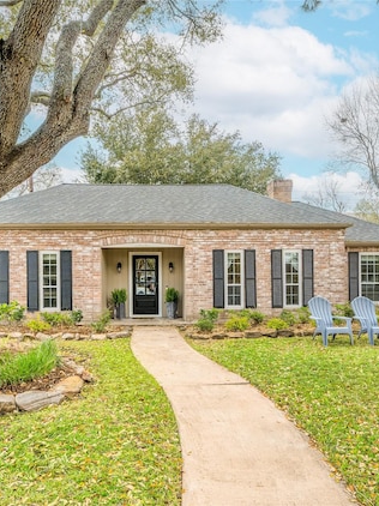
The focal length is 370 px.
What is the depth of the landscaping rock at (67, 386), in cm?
465.2
